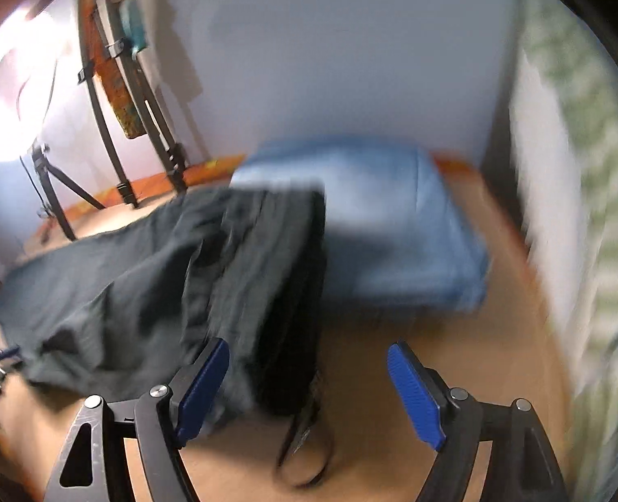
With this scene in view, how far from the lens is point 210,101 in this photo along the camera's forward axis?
1.067ft

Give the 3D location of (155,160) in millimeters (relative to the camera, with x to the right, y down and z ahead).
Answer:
(-290, -181, 398)

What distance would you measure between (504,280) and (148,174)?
590 mm

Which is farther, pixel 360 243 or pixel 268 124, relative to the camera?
pixel 268 124

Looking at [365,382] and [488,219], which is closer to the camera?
[365,382]

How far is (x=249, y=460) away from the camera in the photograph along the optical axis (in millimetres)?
120

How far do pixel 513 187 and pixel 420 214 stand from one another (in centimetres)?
18.7

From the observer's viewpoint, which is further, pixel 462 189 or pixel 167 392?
pixel 462 189

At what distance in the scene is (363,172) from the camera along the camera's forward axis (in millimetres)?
269

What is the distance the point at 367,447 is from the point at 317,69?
1.399 ft

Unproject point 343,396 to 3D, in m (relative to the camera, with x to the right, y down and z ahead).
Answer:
(0.026, 0.105, 0.161)

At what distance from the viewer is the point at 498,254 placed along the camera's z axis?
0.701 feet

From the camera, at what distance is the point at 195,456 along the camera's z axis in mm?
117

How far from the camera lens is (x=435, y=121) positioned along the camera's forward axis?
0.335 meters

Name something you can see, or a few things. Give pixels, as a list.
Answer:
- waistband [291, 317]

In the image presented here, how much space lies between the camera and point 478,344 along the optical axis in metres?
0.169

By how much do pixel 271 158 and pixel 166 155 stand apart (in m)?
0.150

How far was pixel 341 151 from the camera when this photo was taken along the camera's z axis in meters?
0.303
